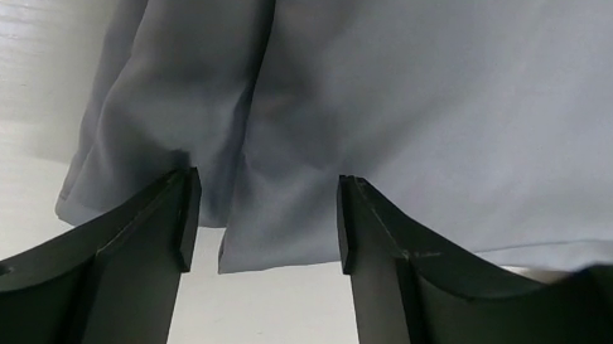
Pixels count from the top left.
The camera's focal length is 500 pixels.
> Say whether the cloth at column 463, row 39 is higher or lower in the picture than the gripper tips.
higher
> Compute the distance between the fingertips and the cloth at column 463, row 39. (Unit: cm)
7.7 cm
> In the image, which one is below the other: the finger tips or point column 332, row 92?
the finger tips
